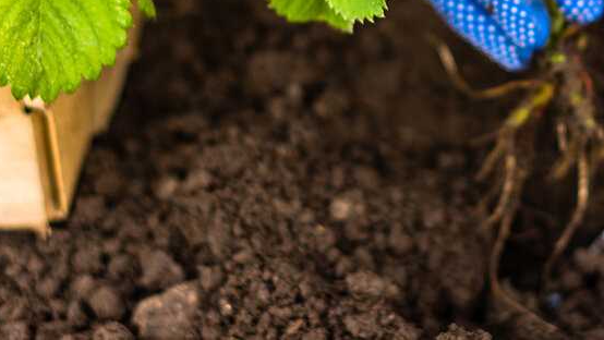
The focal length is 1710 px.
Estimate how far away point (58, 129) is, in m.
0.824
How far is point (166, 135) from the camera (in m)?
0.906
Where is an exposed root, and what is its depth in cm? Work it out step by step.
Position in the image: (522, 147)
Edge pixels: (509, 308), (564, 32)
Span in pixels = sqrt((564 - 509)^2 + (308 - 32)^2) = 281 px
Actual span ≈ 14.7 cm
Distance = focal length * actual span / span in pixels = 1710 * 14.7 / 281 = 89.5 cm
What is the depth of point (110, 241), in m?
0.849
